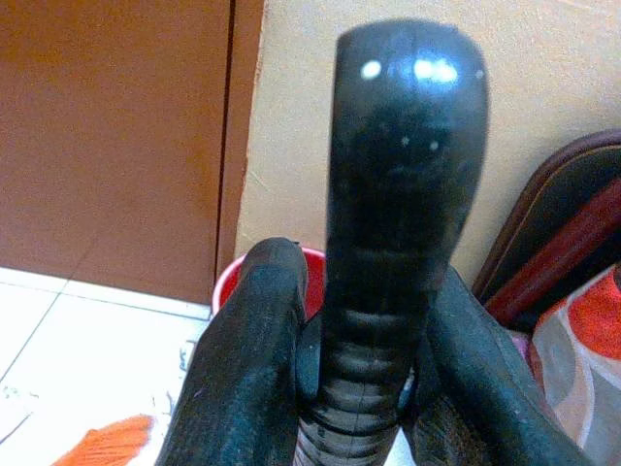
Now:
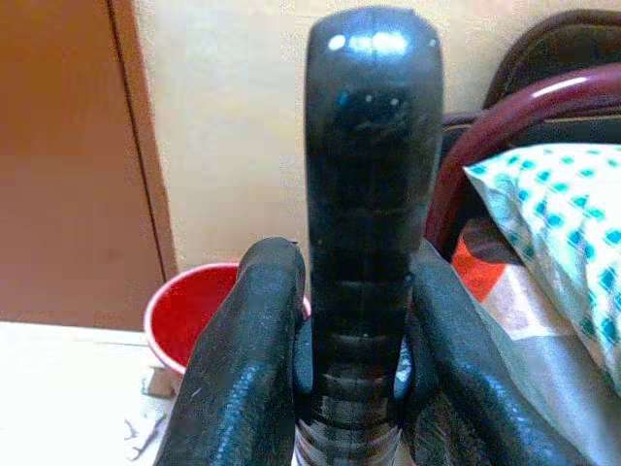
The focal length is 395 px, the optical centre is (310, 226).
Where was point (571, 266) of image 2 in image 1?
out of view
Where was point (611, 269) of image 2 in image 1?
out of view
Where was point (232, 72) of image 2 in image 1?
hidden
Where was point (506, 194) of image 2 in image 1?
out of view
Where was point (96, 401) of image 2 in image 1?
[128, 375]
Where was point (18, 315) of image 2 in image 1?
[38, 268]
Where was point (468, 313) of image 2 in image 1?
on the gripper
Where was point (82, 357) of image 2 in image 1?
[110, 324]
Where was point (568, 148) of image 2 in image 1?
out of view
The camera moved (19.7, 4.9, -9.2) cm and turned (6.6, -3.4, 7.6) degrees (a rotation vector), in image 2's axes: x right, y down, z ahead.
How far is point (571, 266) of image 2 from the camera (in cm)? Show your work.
Same point in image 1: out of view, so can't triangulate
Depth ≈ 34.1 cm
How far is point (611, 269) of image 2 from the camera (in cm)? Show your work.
Same point in image 1: out of view, so can't triangulate
Depth ≈ 30.7 cm
